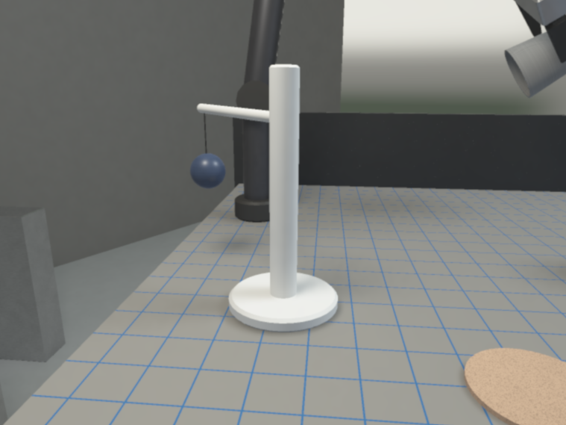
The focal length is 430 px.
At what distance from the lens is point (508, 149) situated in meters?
0.939

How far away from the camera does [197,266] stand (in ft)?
1.753

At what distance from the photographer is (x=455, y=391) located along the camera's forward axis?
1.020ft

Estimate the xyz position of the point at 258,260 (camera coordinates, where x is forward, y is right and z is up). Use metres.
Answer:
(0.554, -0.032, -0.062)

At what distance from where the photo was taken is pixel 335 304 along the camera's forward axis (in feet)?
1.359

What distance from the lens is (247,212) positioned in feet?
2.330

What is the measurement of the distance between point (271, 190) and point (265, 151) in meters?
0.314

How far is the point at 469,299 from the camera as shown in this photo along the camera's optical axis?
45.1 cm

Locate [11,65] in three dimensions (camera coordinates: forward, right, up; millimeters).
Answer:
(2435, -1540, 834)

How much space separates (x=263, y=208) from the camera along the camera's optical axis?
70.7 cm

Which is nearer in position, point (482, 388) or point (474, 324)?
point (482, 388)

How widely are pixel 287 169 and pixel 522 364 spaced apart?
250mm

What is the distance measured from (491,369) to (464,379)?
0.025 m

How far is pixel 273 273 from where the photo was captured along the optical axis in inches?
16.46

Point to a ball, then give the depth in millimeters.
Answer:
[207,171], 502 millimeters

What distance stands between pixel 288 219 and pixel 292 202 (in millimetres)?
17

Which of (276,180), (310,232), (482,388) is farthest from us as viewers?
(310,232)

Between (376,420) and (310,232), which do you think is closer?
(376,420)
